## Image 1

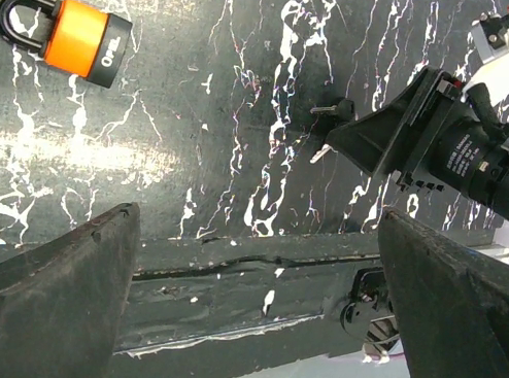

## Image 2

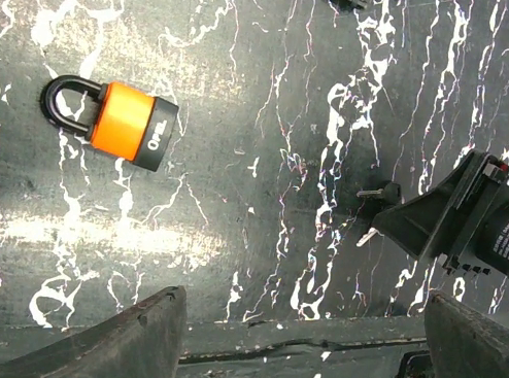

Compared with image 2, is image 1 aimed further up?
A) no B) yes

A

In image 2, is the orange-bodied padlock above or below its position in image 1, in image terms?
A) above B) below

B

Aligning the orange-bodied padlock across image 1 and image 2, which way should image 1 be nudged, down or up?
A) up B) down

B

